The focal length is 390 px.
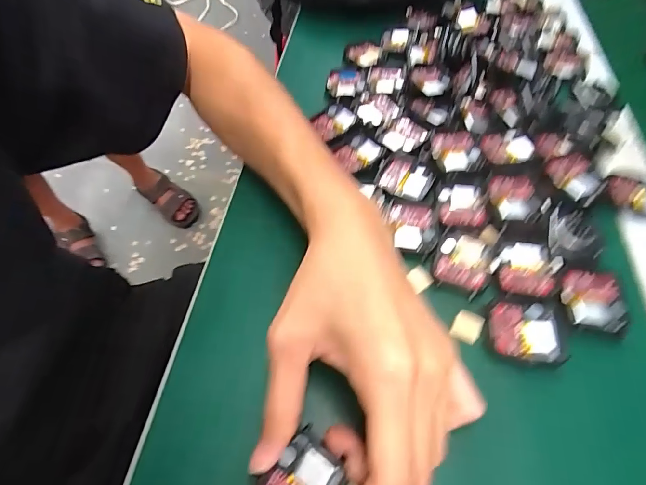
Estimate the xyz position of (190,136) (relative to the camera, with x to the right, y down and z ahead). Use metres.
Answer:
(-0.500, -0.400, 1.424)

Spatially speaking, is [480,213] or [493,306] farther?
[480,213]

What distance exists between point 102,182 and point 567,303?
1405mm

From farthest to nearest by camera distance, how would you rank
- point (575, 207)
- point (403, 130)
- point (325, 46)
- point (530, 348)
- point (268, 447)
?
point (325, 46) > point (403, 130) > point (575, 207) > point (530, 348) > point (268, 447)

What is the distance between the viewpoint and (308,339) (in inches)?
7.89

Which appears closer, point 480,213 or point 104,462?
point 480,213

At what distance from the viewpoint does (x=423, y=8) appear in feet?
1.44

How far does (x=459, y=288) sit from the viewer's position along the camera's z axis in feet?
0.86

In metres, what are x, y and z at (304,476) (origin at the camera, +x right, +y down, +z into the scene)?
(-0.010, 0.118, 0.202)

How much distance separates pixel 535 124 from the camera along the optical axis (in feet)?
1.07

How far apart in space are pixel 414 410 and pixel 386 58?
1.148ft

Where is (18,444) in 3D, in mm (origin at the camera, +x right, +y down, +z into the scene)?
(-258, 170, 332)

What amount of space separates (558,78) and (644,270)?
0.20m

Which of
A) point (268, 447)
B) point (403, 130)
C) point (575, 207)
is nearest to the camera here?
point (268, 447)

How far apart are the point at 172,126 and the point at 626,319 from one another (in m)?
1.50

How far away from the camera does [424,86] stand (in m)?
0.36

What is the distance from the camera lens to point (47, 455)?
1.111 feet

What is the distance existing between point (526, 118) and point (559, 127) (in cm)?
3.0

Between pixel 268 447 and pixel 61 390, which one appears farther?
pixel 61 390

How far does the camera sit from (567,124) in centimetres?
32.8

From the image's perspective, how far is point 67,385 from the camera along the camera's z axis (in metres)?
0.36

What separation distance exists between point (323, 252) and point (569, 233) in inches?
7.20

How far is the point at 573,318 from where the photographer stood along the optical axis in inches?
9.74
